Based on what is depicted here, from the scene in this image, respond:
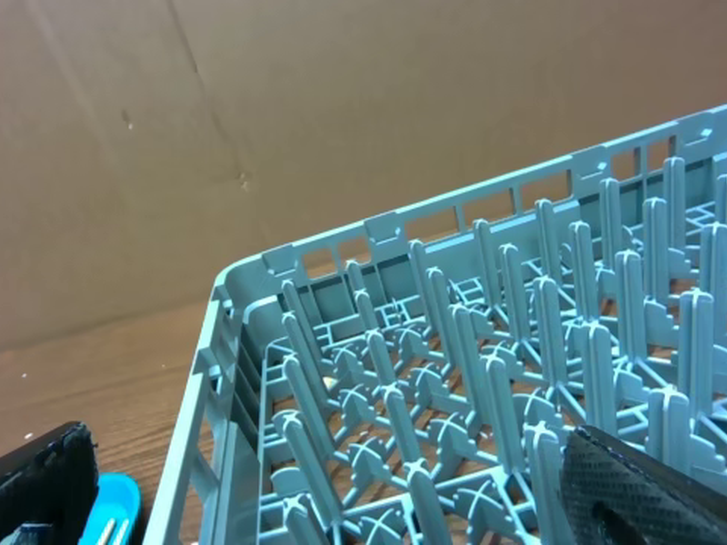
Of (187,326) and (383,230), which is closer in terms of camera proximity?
(383,230)

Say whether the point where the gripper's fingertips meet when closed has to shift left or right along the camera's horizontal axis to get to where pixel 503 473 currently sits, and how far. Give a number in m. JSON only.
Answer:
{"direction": "right", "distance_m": 0.084}

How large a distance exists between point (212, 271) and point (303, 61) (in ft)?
0.933

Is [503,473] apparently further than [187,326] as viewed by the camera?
No

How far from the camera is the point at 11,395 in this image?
0.559 m

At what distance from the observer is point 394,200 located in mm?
600

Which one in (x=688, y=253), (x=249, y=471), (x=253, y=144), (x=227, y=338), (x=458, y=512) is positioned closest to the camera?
(x=458, y=512)

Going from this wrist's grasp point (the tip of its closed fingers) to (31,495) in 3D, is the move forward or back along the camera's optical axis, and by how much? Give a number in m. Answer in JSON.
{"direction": "back", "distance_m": 0.023}

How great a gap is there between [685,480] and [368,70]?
523 mm

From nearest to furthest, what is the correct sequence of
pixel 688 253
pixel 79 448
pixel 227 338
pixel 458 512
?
1. pixel 79 448
2. pixel 458 512
3. pixel 227 338
4. pixel 688 253

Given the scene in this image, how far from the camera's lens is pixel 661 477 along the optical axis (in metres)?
0.073

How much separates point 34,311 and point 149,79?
37.0cm

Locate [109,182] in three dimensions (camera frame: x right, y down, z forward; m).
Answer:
(-0.309, -0.110, 0.573)

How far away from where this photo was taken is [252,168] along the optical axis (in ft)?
1.885

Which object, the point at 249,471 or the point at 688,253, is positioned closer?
the point at 249,471

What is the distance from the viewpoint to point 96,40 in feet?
1.647

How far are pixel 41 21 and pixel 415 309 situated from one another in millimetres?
492

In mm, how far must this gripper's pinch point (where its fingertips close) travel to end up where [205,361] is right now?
234

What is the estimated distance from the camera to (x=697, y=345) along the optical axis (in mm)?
270

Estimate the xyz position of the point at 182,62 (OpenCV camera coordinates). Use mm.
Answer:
(-197, -228, 518)

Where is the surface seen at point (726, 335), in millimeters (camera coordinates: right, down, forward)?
(228, 40, 326)

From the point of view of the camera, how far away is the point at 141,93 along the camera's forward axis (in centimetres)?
52.9

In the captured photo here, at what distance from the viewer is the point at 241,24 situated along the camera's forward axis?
0.504m

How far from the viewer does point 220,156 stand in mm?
566

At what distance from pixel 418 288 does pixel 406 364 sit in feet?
0.252

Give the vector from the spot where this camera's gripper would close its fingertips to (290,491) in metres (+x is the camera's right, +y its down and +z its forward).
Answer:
(-0.037, 0.098, 0.199)

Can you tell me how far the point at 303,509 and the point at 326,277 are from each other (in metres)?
0.228
